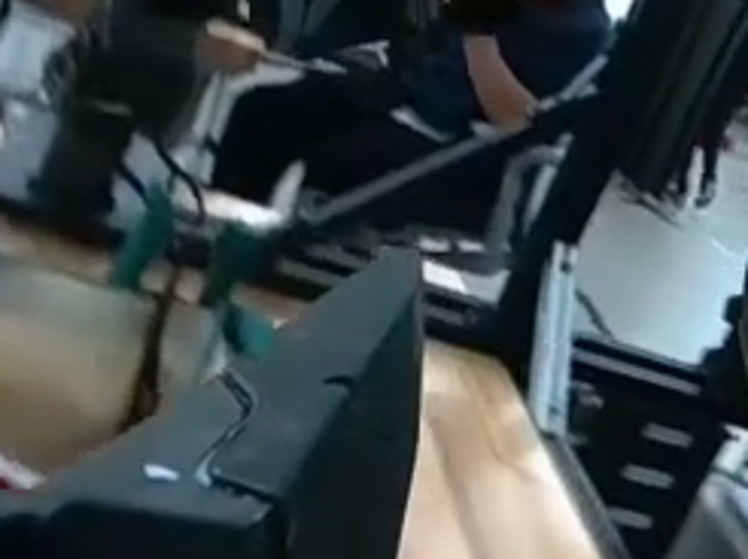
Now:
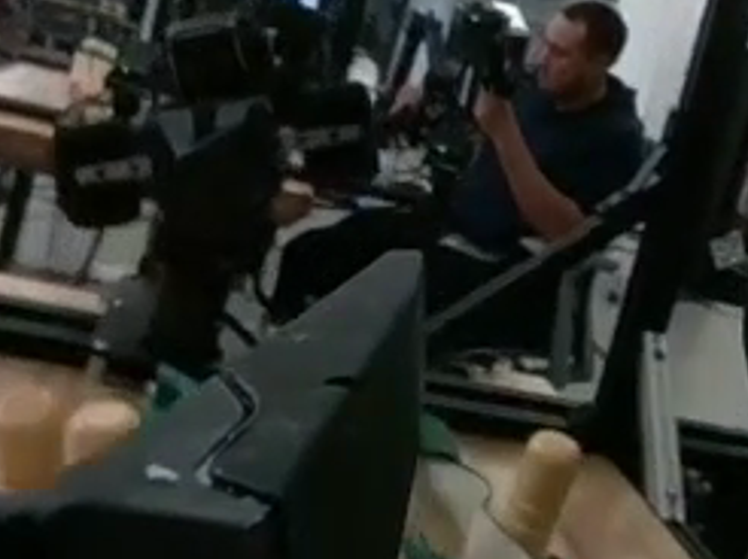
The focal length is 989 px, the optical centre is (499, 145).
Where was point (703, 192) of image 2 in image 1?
[640, 110]
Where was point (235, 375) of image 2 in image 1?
on the gripper
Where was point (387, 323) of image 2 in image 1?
on the gripper
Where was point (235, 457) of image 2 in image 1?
on the gripper
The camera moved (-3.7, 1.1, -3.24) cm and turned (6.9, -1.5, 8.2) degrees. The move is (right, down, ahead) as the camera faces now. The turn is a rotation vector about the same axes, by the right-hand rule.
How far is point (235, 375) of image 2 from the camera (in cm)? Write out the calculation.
Same point in image 1: it moves with the camera, so can't triangulate
Estimated depth ≈ 7.6 cm
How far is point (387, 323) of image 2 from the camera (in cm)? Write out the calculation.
Same point in image 1: it moves with the camera, so can't triangulate
Estimated depth ≈ 8.6 cm
